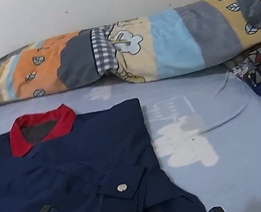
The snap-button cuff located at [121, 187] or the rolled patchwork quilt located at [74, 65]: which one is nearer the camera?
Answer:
the snap-button cuff
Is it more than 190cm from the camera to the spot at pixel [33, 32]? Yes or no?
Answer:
no
